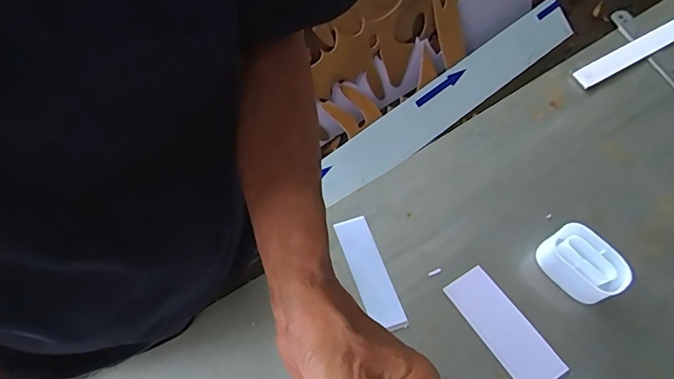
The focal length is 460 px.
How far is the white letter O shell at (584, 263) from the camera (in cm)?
51.0
